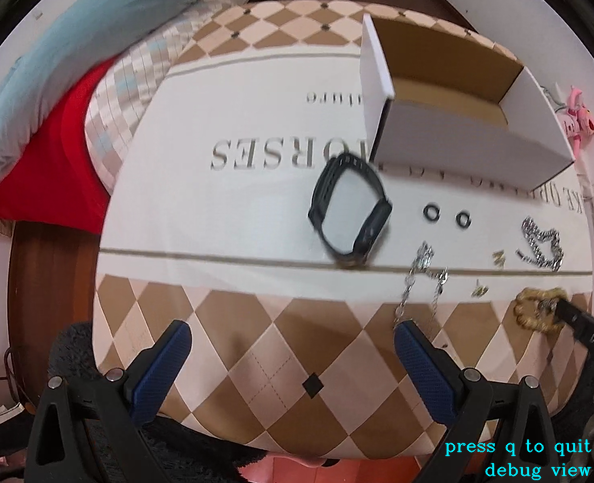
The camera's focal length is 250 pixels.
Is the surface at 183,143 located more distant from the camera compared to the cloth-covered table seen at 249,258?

Yes.

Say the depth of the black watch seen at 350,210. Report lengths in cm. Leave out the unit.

17.1

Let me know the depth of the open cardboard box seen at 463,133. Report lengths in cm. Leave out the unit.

12.0

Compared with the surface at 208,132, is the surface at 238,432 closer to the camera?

Yes.

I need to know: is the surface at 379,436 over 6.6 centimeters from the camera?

Yes.

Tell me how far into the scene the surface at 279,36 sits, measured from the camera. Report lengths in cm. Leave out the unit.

23.0

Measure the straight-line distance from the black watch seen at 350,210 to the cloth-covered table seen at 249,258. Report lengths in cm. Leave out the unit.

7.8

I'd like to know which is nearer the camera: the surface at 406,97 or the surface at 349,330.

surface at 349,330

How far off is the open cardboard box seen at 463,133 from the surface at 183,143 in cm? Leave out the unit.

22.8

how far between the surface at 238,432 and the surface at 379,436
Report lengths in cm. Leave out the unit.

10.4

